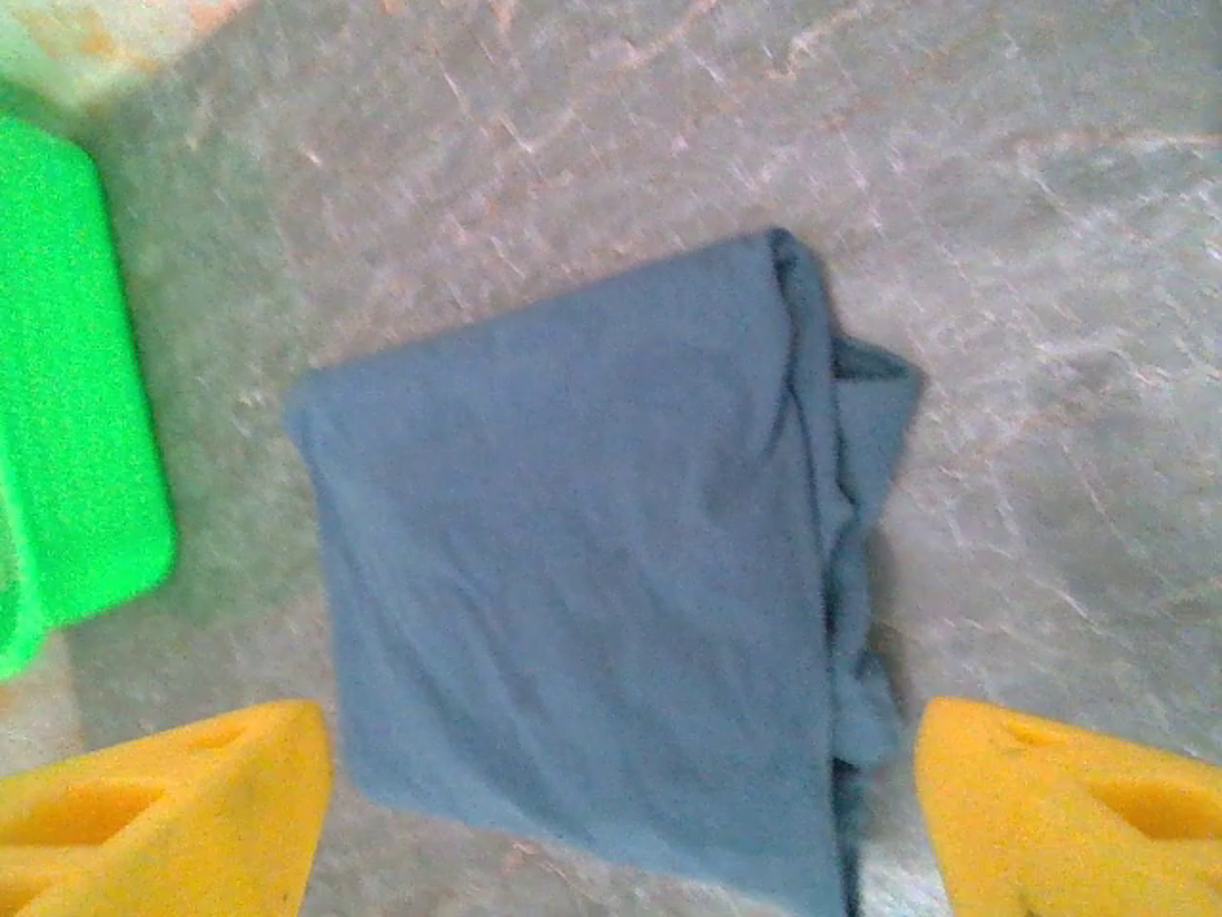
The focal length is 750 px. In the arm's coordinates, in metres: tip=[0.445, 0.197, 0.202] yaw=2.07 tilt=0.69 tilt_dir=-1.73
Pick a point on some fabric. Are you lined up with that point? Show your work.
Fabric: pixel (600, 497)
Spot straight below the gripper: (922, 532)
Offset right in the picture: about -0.116 m
Offset up in the picture: about 0.007 m
Picture right, in the arm's axes = (cos(yaw), sin(yaw)) = (cos(2.07), sin(2.07)) = (-0.479, 0.878)
Picture up, in the arm's axes = (-sin(yaw), cos(yaw)) = (-0.878, -0.479)
Move = offset right * picture right + offset up * picture up = -0.116 * (-0.479, 0.878) + 0.007 * (-0.878, -0.479) = (0.049, -0.105) m
Goal = tip + move = (0.445, 0.197) + (0.049, -0.105) = (0.494, 0.092) m
Length of the move = sqrt(0.049^2 + (-0.105)^2) = 0.116 m
Lined up (within 0.02 m)? 0.116 >= 0.02, so no
